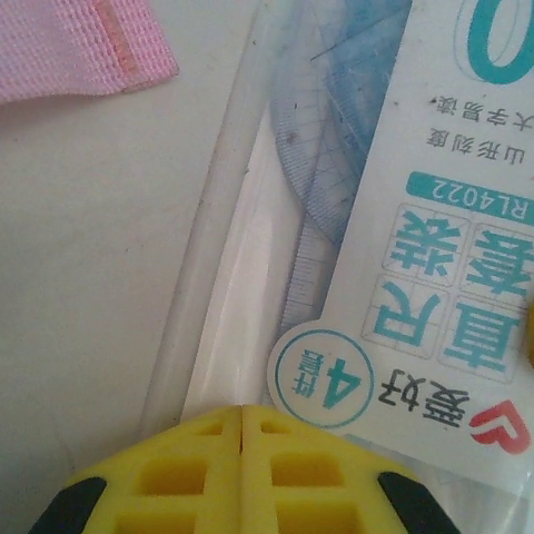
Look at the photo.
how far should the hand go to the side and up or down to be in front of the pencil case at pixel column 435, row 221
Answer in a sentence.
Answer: The lateral and vertical move bringing the gripper in line with the pencil case at pixel column 435, row 221 is 3.8 centimetres right and 4.2 centimetres up.
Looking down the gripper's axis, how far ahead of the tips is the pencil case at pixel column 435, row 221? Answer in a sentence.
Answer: The approach depth from the fingertips to the pencil case at pixel column 435, row 221 is about 1.3 centimetres.
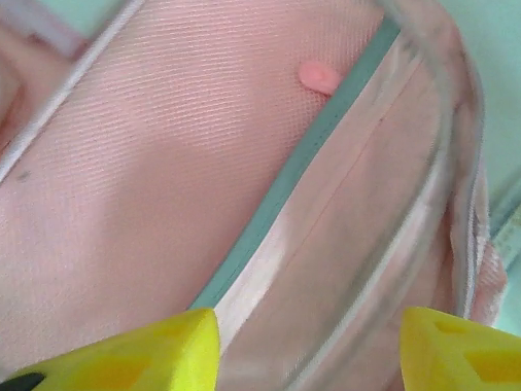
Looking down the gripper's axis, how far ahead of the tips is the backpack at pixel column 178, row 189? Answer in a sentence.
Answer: The approach depth from the fingertips to the backpack at pixel column 178, row 189 is about 8.8 centimetres.
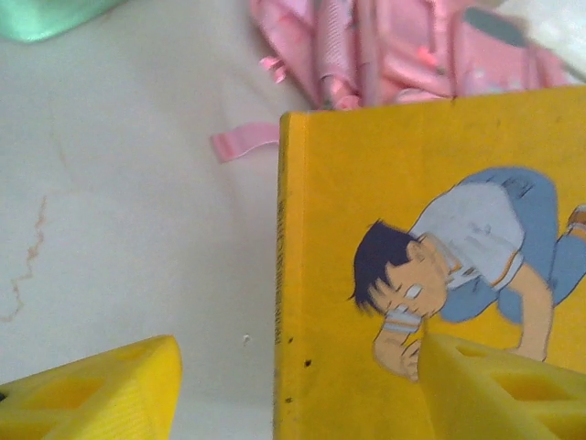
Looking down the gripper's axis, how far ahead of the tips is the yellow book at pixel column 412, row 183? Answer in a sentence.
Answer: The approach depth from the fingertips to the yellow book at pixel column 412, row 183 is about 6.6 centimetres.
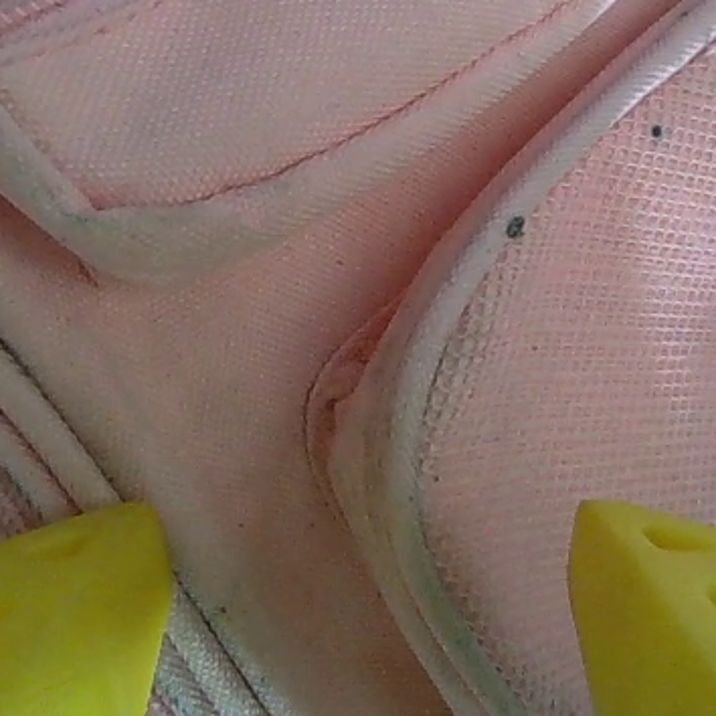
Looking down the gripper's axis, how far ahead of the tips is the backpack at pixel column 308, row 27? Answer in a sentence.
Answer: The approach depth from the fingertips to the backpack at pixel column 308, row 27 is about 2.6 centimetres.
